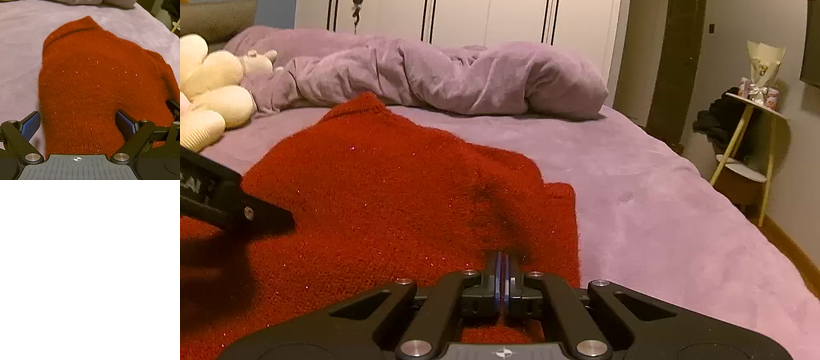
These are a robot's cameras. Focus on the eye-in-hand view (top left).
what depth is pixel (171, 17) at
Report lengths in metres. 1.64
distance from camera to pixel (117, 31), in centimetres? 45
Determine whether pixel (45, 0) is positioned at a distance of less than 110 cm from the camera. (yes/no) Yes.
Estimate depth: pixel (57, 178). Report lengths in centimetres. 5
